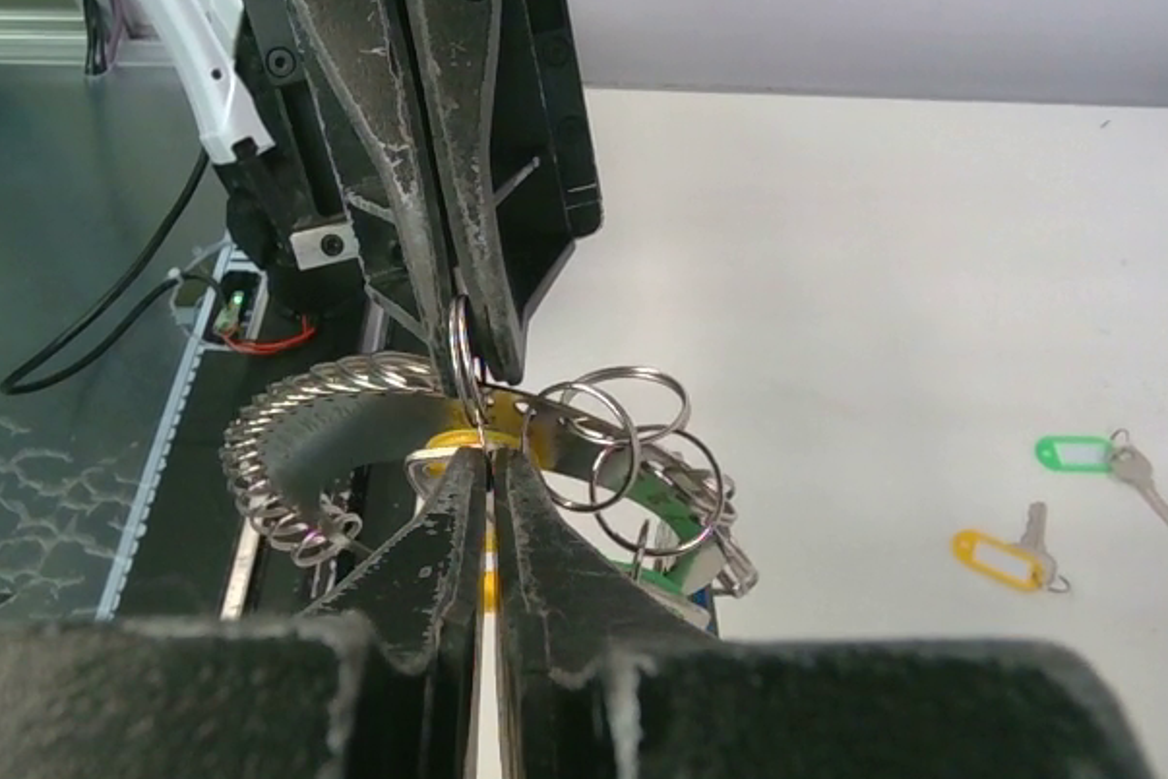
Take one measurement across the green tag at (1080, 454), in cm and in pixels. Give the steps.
Physical span: about 4.6 cm
Opposite edges: (1035, 454), (1110, 454)
Apparent span = 1110 - 1035 = 75 px
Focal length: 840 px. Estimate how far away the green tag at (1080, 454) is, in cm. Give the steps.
Distance from the camera = focal length * physical span / apparent span = 840 * 4.6 / 75 = 51.5 cm
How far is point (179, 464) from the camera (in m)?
0.511
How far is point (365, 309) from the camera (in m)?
0.565
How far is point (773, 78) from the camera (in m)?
0.768
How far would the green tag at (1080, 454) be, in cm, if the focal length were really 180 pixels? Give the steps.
Distance from the camera = focal length * physical span / apparent span = 180 * 4.6 / 75 = 11.0 cm
